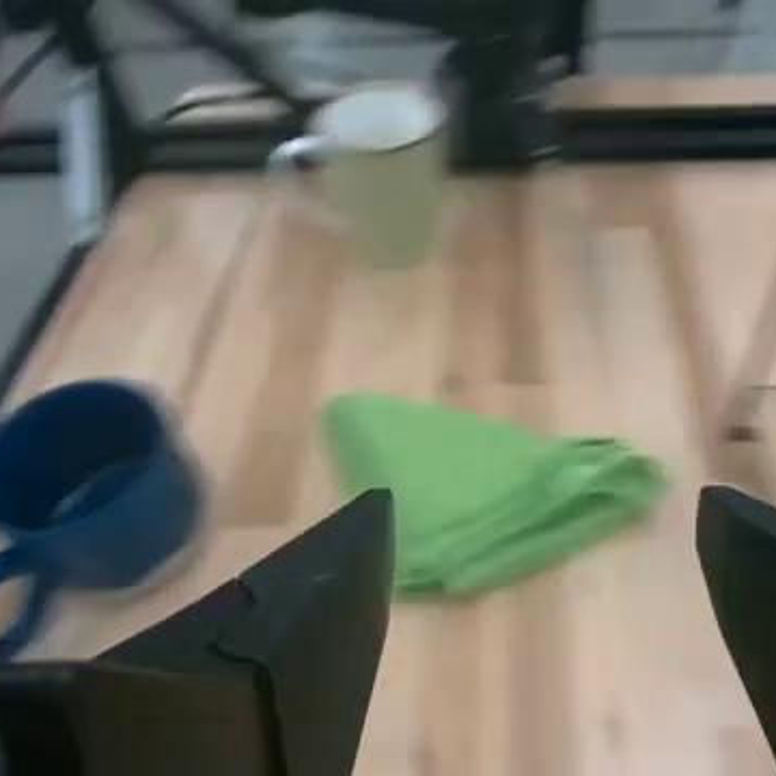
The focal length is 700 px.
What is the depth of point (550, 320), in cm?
55.2
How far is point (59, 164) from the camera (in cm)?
69.9
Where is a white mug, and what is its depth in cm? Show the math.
Pixel: (373, 141)
Edges: (322, 106), (441, 231)
Apparent span = √((441 − 322)² + (231 − 106)²) = 173 px
True span ≈ 13.4 cm
Distance = focal length × true span / apparent span = 700 × 13.4 / 173 = 54.2 cm
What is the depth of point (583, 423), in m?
0.485
